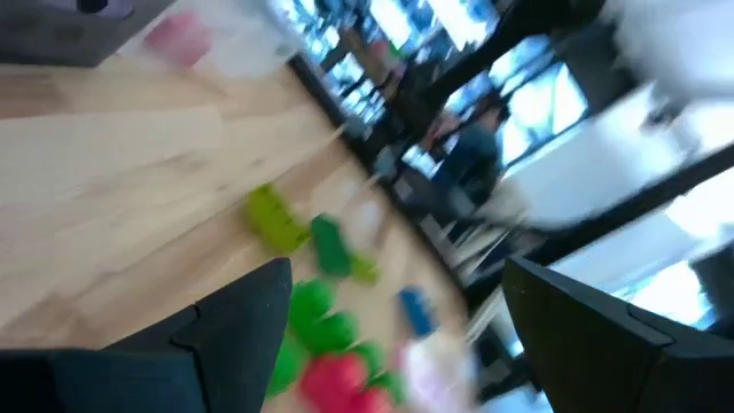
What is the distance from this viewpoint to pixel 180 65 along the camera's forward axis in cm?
36.4

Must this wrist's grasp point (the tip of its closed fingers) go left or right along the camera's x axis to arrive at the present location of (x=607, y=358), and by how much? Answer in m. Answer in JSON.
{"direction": "right", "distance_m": 0.034}

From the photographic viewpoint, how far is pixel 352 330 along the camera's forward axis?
0.860ft

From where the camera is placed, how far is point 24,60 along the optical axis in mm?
219

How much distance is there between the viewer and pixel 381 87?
185.6 cm

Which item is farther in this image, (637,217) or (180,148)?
(637,217)

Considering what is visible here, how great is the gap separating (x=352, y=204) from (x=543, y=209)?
4391 millimetres

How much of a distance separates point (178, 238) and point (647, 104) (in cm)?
505.9

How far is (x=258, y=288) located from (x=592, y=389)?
0.235 feet

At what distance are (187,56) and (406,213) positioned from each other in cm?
46.2

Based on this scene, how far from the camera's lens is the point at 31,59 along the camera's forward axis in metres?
0.221

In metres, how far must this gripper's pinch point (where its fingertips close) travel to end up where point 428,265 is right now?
0.594

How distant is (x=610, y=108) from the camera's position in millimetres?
4152

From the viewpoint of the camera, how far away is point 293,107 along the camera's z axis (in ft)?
1.850

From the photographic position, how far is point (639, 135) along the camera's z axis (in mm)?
4055

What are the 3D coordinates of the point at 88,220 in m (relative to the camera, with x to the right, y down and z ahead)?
(-0.153, 0.006, 0.200)

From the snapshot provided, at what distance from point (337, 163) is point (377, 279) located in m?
0.217

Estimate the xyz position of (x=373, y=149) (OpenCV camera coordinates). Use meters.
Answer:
(0.007, -0.113, 0.696)

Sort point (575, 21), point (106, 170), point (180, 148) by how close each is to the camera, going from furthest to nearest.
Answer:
point (575, 21) > point (180, 148) > point (106, 170)

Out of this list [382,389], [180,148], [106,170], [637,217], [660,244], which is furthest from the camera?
[660,244]

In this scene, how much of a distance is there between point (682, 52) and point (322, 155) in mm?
4451

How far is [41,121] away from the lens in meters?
0.210

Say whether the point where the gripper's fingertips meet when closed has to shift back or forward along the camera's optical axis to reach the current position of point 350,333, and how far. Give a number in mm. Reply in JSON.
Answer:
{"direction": "forward", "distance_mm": 150}

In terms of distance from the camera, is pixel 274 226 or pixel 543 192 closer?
pixel 274 226

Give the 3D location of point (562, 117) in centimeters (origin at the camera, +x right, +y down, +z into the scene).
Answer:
(225.2, -107.8, 430.2)

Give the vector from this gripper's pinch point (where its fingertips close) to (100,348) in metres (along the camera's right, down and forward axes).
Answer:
(-0.135, 0.045, 0.061)

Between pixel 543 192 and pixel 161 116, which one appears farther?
pixel 543 192
